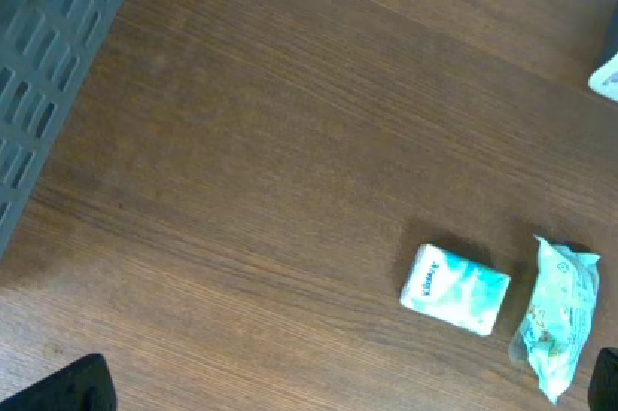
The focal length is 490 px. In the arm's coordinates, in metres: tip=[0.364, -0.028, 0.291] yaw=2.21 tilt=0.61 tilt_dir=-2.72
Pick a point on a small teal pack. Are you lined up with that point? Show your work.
Small teal pack: at (454, 289)
Going straight down, the gripper lands at: (298, 299)
Error right in the image ≈ 0.122 m
Error up in the image ≈ 0.009 m
Image right, in the arm's axes = (cos(yaw), sin(yaw)) = (cos(2.21), sin(2.21)) = (-0.597, 0.803)
Image up, in the arm's axes = (-sin(yaw), cos(yaw)) = (-0.803, -0.597)
Move = error right × image right + error up × image up = 0.122 × (-0.597, 0.803) + 0.009 × (-0.803, -0.597) = (-0.080, 0.093) m
Goal = tip + move = (0.364, -0.028) + (-0.080, 0.093) = (0.284, 0.065) m
Distance to move = √((-0.080)² + 0.093²) = 0.123 m
Lined up (within 0.02 m)? 0.123 ≥ 0.02, so no
